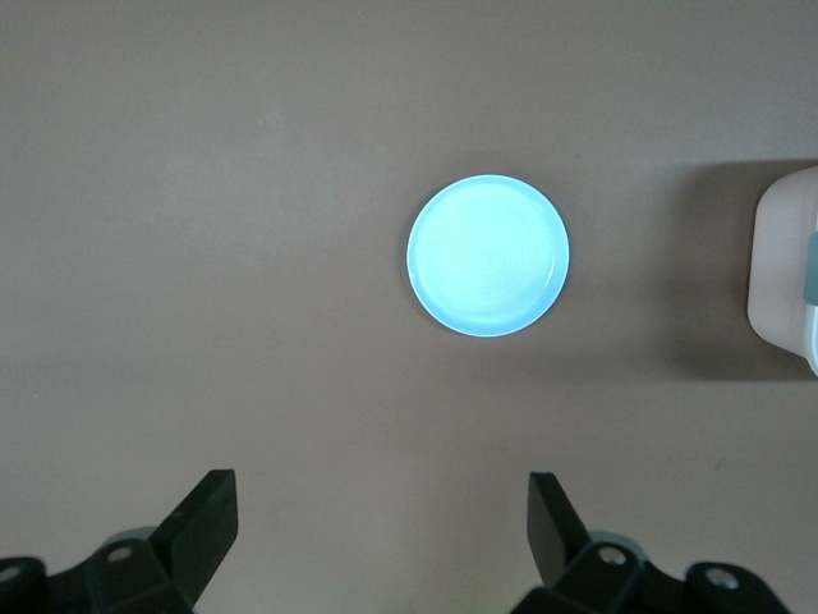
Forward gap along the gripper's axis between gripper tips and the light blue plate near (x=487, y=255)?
427 millimetres.
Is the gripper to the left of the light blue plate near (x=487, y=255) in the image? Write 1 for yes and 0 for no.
1
